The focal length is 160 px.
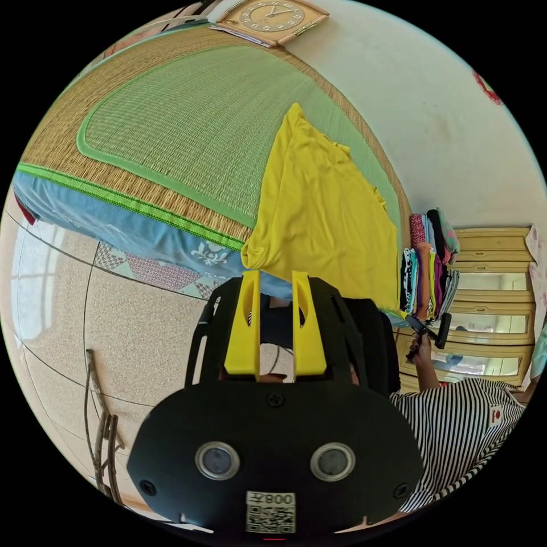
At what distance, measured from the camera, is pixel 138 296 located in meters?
0.559

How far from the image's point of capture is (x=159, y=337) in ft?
2.018

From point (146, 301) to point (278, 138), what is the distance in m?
0.790

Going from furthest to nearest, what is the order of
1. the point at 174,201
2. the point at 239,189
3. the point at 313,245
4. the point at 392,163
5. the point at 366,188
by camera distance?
the point at 392,163
the point at 366,188
the point at 313,245
the point at 239,189
the point at 174,201

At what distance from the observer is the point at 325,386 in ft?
0.165

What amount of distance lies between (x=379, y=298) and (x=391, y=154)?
1050 mm

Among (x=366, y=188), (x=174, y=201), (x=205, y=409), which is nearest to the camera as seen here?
(x=205, y=409)

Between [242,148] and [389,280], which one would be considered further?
[389,280]

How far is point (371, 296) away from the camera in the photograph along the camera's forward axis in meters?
0.432

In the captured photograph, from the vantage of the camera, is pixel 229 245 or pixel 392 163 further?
pixel 392 163

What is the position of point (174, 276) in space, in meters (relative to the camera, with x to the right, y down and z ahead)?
(-0.473, -0.010, 0.655)

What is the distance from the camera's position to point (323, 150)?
316 millimetres

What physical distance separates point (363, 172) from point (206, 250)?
609 millimetres

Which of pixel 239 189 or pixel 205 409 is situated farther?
pixel 239 189

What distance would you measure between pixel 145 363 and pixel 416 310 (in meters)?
1.487

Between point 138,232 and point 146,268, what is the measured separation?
558 mm

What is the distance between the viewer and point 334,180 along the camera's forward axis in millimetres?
332

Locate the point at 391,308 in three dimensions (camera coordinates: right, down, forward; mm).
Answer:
(473, 125, 556)

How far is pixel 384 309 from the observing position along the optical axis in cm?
52.6

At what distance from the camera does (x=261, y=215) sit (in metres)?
0.227

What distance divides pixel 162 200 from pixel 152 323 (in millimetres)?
696

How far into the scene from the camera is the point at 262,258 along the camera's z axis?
219 millimetres

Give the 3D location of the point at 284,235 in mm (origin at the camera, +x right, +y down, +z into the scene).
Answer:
(12, -67, 246)
